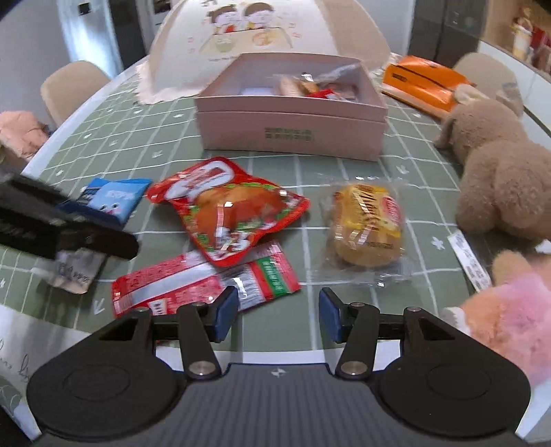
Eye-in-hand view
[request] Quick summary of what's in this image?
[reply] A black gripper reaches over a dark table with several snack packets, an open box and some plush toys around it.
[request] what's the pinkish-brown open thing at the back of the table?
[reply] It's an open box with some packaged items inside.
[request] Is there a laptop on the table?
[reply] No, there's no laptop on the table.
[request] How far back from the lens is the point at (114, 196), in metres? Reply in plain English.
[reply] It's about 0.221 m away.
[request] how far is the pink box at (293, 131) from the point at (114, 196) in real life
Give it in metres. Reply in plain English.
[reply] roughly 0.195 m
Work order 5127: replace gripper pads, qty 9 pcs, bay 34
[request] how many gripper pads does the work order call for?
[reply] It calls for 9 pcs.
